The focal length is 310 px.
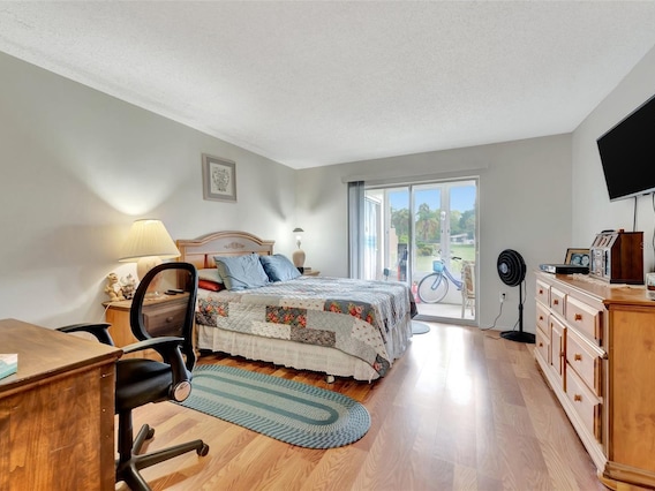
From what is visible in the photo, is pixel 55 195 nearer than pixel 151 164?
Yes

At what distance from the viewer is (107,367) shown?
965mm

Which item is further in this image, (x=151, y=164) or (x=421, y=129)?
(x=421, y=129)

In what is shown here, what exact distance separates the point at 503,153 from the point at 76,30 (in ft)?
14.4

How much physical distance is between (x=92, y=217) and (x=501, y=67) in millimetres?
3381

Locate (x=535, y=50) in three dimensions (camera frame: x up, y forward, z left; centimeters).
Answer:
(130, 215, -138)

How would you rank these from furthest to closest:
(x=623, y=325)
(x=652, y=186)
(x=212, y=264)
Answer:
1. (x=212, y=264)
2. (x=652, y=186)
3. (x=623, y=325)

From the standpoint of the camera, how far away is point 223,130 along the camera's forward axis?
358 cm

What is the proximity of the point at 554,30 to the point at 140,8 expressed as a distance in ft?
7.92

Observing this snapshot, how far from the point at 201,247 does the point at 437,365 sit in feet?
8.98

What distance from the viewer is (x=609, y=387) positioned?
1.54 meters

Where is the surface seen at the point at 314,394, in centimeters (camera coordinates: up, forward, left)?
(-112, 234, 11)

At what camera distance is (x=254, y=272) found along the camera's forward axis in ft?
11.6

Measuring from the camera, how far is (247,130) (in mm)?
3568

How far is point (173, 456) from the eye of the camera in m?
1.56

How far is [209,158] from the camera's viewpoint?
3.63 meters

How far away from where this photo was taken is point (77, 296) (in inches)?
92.9

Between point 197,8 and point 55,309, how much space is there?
2285 millimetres

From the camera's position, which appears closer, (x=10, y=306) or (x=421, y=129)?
(x=10, y=306)

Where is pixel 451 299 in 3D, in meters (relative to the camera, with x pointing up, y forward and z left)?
(-0.93, 5.48, -2.11)

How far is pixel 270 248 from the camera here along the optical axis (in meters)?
4.62

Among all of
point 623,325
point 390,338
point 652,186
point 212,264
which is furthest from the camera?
point 212,264

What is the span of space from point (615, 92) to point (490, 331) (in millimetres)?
2737
